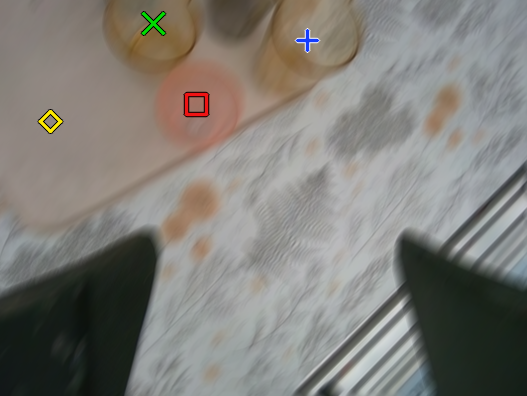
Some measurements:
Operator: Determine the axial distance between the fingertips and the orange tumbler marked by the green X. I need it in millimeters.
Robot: 337 millimeters.
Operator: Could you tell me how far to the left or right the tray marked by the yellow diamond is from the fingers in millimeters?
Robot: 245 millimeters to the left.
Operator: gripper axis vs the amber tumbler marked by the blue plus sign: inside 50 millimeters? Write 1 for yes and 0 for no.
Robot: 0
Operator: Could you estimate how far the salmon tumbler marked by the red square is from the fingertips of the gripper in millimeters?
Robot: 330 millimeters.
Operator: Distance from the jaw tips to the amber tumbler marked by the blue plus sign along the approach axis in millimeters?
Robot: 308 millimeters.
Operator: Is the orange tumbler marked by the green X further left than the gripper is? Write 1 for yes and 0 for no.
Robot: 1
